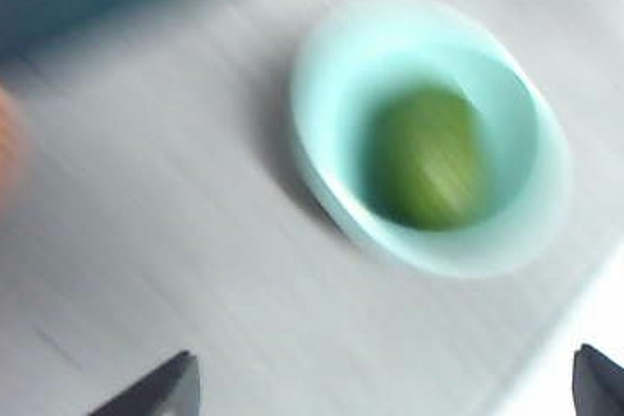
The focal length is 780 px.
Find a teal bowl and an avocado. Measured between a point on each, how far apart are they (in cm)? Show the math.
Teal bowl: pixel (326, 97), depth ≈ 36.4 cm
Avocado: pixel (426, 157), depth ≈ 34.3 cm
Gap in the image plane ≈ 5.4 cm
Depth gap = 36.4 − 34.3 = 2.1 cm
Distance = √(gap in the image plane² + depth gap²) = √(5.4² + 2.1²) = 5.8 cm
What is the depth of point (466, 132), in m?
0.352
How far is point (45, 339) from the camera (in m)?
0.302
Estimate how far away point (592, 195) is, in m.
0.431
